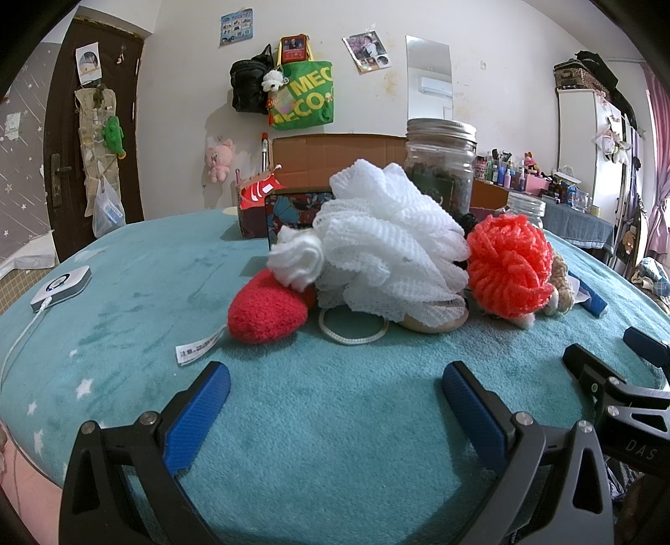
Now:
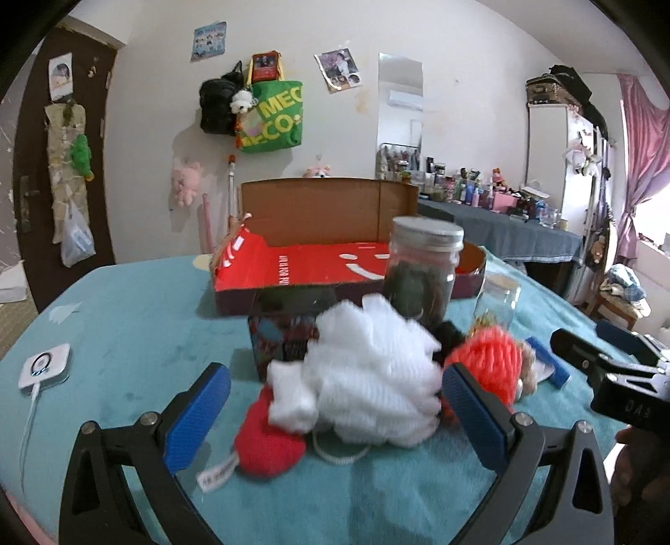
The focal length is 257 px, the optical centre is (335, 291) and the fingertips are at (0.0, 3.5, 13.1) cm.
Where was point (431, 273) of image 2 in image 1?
[447, 162]
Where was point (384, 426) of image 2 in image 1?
[400, 281]
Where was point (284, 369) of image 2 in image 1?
[293, 231]
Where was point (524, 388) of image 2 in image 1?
[560, 301]
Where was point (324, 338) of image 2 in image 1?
[337, 194]
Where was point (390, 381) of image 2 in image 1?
[404, 224]
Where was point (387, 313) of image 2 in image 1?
[403, 176]
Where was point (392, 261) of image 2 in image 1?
[408, 164]
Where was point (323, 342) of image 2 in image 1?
[335, 198]
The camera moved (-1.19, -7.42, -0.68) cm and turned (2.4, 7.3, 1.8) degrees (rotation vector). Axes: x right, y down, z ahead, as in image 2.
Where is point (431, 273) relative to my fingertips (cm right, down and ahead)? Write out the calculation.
In image 1: (447, 162)
Lens distortion: too large to triangulate
Estimated depth ~ 17.3 cm
Right of the camera ~ 6.8 cm
Down from the camera ~ -1.3 cm
From the fingertips = (right, down, depth) - fingertips = (6.8, -1.3, 17.3) - (0.0, 3.5, 13.1) = (6.8, -4.8, 4.2) cm
Between the fingers? no
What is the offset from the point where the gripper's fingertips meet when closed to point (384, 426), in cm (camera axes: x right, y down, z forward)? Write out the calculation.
In image 1: (400, 281)
Lens distortion: too large to triangulate
Estimated depth ~ 12.7 cm
Right of the camera ~ 2.7 cm
Down from the camera ~ 7.5 cm
From the fingertips = (right, down, depth) - fingertips = (2.7, 7.5, 12.7) - (0.0, 3.5, 13.1) = (2.7, 4.0, -0.4) cm
Between the fingers? no
